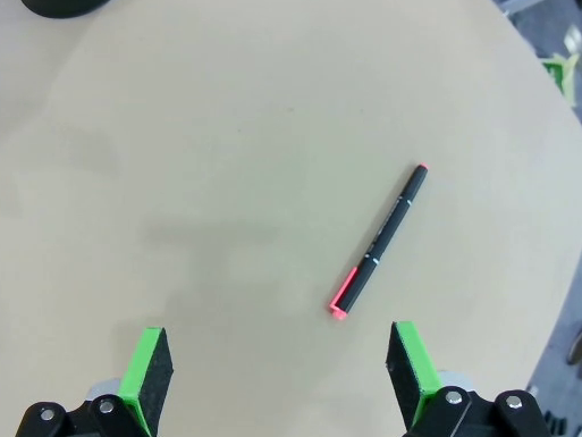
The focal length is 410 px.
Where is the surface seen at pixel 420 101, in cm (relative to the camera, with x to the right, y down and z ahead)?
(10.7, -9.5, 31.9)

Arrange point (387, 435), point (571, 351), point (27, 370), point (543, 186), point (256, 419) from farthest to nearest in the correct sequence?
point (571, 351), point (543, 186), point (387, 435), point (256, 419), point (27, 370)

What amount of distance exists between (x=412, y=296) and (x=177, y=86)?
9.20 inches

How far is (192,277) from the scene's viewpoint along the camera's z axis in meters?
0.254

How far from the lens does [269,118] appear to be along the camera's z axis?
0.894 ft

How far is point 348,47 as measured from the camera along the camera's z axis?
0.295 m

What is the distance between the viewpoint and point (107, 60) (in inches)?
9.16

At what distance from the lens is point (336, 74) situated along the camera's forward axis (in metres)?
0.291

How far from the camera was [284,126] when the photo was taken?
27.7cm

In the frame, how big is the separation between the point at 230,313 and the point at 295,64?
17.8cm

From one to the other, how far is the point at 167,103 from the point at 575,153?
45.3 centimetres

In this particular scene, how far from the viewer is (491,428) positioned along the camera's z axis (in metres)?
0.086

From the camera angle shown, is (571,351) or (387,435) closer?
(387,435)

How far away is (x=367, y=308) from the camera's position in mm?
300

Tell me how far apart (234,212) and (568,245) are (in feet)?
1.272

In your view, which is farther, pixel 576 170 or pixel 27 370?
pixel 576 170

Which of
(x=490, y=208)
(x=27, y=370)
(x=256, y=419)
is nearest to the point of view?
(x=27, y=370)

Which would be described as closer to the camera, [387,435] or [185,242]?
[185,242]

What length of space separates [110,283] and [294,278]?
12.1cm

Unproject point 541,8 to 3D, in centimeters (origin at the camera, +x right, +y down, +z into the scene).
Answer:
(144.1, -118.5, 182.8)

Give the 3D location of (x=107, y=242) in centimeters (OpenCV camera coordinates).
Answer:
(-11.2, 1.5, 23.5)

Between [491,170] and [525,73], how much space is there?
13.3 cm

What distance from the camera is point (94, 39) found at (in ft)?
0.751
